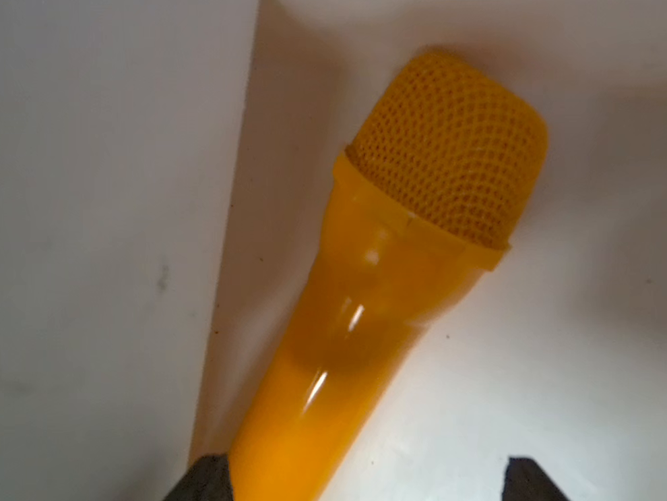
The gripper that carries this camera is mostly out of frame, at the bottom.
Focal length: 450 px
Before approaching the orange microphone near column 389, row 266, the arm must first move 0.5 cm to the right and 3.4 cm up.
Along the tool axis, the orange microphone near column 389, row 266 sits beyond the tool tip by 2.7 cm.
